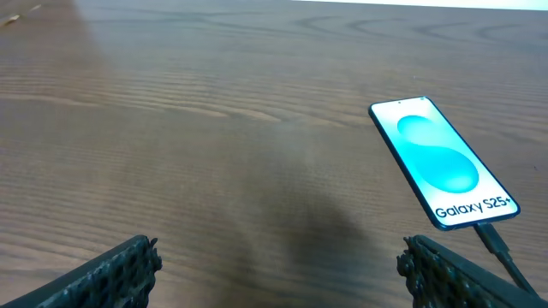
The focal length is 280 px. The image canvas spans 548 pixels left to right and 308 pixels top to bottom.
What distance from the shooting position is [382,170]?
0.27 meters

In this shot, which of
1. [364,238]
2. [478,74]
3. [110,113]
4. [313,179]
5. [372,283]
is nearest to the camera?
[372,283]

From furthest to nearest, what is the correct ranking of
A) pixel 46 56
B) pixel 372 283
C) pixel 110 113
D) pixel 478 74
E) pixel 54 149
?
pixel 46 56 → pixel 478 74 → pixel 110 113 → pixel 54 149 → pixel 372 283

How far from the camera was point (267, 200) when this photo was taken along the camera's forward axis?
247mm

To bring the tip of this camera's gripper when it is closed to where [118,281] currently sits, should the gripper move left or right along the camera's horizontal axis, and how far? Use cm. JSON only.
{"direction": "left", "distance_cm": 4.4}

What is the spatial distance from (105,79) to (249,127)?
0.732 feet

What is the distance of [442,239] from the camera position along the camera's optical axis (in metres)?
0.22

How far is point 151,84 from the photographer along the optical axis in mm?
366

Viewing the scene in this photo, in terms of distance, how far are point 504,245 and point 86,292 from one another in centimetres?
27.1

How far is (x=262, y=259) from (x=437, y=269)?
0.16 meters

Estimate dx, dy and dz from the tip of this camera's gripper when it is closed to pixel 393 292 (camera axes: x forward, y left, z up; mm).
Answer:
(101, -85, -64)

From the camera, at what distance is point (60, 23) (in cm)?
49.2

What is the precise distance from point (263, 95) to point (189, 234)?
191 millimetres

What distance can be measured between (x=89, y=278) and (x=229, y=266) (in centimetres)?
15.3

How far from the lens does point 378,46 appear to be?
420mm

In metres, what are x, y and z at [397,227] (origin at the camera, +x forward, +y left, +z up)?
(0.229, -0.100, -0.060)

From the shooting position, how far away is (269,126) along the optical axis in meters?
0.31

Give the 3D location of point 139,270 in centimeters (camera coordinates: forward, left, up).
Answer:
(9.1, 4.5, -3.8)

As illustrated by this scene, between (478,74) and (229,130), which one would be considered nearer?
(229,130)

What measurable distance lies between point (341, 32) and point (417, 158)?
0.28 m

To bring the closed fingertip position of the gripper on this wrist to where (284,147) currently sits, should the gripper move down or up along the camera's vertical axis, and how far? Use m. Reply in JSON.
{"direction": "up", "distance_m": 0.041}

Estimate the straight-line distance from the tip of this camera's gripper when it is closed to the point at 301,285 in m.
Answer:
0.12

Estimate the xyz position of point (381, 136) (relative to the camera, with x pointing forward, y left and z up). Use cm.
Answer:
(29.6, -11.2, 1.9)

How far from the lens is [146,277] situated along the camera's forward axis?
9.5 centimetres

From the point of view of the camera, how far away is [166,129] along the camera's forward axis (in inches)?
12.17

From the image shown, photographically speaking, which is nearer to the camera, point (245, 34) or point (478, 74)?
point (478, 74)

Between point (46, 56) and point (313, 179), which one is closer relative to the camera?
point (313, 179)
